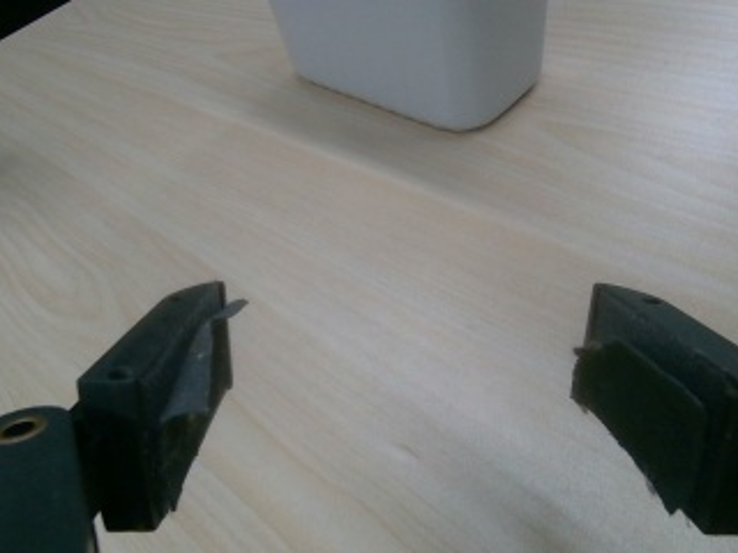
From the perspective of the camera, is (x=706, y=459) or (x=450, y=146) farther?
(x=450, y=146)

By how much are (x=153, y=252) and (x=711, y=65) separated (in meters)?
0.278

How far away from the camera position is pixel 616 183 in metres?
0.204

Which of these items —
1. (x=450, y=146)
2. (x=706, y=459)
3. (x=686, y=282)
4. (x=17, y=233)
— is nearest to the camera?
(x=706, y=459)

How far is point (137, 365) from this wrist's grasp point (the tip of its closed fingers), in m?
0.059

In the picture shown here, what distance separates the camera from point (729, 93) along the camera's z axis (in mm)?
222

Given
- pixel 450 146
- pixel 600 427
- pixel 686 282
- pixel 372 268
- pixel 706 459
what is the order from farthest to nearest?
pixel 450 146
pixel 372 268
pixel 686 282
pixel 600 427
pixel 706 459

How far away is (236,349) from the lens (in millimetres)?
193

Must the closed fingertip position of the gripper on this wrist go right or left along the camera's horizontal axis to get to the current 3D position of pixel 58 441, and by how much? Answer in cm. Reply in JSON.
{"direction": "left", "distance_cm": 4.3}

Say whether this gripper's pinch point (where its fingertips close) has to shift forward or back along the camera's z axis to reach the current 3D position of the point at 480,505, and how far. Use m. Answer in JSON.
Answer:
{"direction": "forward", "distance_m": 0.029}

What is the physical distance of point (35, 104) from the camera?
366mm

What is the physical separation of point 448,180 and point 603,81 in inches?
3.78

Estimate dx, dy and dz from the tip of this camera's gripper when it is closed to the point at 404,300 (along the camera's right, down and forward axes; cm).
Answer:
(0.7, 0.3, 7.8)

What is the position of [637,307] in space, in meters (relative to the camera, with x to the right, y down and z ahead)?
(0.045, 0.005, 0.084)

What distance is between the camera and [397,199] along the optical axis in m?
0.225

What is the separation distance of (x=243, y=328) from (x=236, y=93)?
180 millimetres

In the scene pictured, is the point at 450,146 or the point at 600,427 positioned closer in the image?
the point at 600,427

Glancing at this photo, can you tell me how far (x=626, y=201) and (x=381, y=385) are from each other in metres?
0.120

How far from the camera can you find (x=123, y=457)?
66 mm

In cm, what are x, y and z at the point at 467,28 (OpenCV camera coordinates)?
(3.9, -10.0, 20.2)

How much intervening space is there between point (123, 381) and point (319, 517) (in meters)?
0.104

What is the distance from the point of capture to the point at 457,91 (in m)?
0.225

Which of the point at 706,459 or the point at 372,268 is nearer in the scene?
the point at 706,459

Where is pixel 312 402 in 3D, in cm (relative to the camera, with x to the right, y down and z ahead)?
(-1.9, 4.3, 17.3)

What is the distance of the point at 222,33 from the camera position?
0.372m

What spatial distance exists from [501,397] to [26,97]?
1.358 feet

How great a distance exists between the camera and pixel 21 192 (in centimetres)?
29.7
